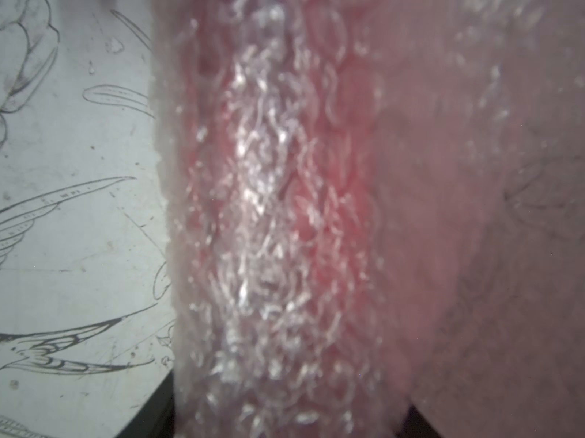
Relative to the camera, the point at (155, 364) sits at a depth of 11.4 cm.
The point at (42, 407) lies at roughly 11.9 cm from the camera.
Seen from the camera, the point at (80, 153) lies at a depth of 10.4 cm.
